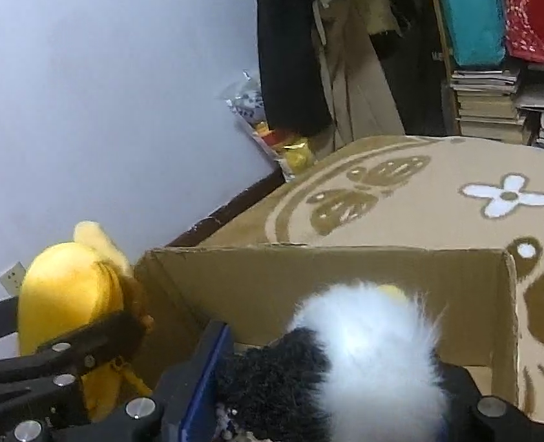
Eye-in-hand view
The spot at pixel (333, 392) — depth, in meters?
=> 0.081 meters
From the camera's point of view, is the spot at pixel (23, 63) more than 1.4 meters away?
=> no
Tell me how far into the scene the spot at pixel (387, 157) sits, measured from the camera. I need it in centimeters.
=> 56.2 centimeters
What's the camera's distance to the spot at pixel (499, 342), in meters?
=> 0.183 meters
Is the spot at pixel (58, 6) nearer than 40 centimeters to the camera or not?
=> no
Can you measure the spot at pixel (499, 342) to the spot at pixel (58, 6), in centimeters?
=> 118.7 centimeters
